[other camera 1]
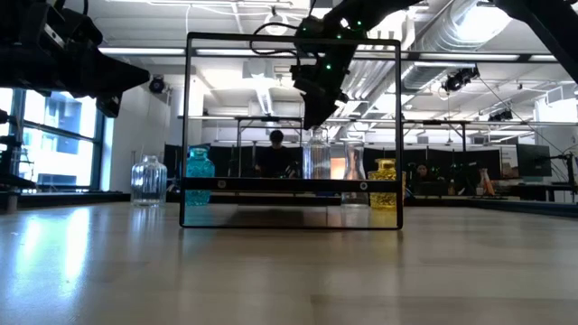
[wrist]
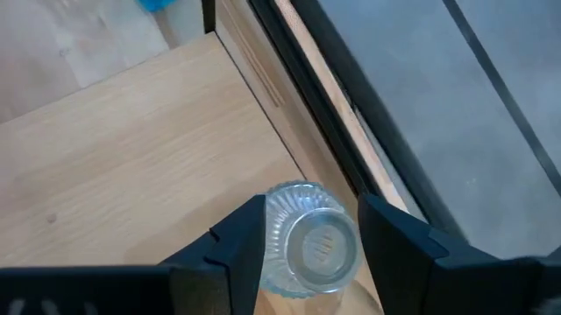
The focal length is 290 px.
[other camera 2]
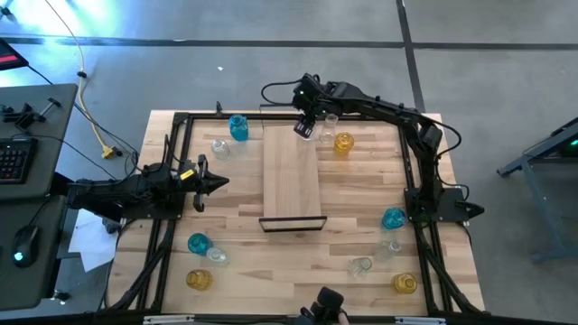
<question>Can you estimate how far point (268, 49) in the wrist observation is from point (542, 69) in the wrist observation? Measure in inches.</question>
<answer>73.6 inches</answer>
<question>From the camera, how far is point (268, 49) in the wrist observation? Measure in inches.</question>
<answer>11.8 inches</answer>
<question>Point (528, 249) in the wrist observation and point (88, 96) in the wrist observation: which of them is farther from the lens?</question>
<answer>Point (528, 249) in the wrist observation</answer>
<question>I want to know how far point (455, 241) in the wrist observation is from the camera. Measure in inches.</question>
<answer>2.6 inches</answer>
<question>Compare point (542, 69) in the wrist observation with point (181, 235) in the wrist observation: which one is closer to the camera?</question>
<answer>Point (181, 235) in the wrist observation</answer>
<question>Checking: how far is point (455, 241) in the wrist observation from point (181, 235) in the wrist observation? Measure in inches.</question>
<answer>7.6 inches</answer>
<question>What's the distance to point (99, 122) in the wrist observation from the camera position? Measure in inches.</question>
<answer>8.5 inches</answer>
